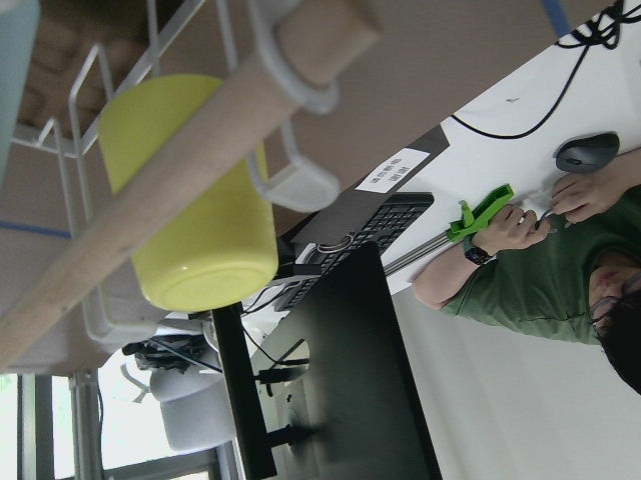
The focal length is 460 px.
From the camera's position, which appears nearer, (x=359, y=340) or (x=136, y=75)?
(x=136, y=75)

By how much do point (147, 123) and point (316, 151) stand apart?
0.233m

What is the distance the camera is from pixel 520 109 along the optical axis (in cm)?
61.1

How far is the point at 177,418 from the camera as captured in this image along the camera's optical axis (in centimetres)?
219.7

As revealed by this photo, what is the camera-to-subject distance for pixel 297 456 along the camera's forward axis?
62.8cm

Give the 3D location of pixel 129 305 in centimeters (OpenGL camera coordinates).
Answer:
(-24.0, -8.4, -57.8)

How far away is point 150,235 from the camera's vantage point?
115 millimetres

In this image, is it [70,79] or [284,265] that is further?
[284,265]

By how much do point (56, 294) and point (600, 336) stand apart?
0.898 meters

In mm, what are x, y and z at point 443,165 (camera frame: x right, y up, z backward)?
(180, 108, -686)

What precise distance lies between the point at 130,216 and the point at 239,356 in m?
0.580

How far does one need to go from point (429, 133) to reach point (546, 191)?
493 mm

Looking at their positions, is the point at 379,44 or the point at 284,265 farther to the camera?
the point at 284,265

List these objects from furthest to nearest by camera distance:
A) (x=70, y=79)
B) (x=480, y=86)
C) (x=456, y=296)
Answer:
(x=456, y=296) → (x=480, y=86) → (x=70, y=79)

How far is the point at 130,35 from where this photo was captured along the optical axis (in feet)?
0.844

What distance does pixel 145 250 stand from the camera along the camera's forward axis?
17.7 centimetres

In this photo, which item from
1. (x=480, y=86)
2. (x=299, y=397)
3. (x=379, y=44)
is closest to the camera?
(x=379, y=44)

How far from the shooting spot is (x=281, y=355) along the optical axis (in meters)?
0.706

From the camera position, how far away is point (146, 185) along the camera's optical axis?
101 mm

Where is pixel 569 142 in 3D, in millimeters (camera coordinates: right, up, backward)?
(388, 151, -724)

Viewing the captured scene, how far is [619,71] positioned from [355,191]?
0.380m

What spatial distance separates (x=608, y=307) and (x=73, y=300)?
89.3 centimetres

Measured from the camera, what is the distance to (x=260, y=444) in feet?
2.009
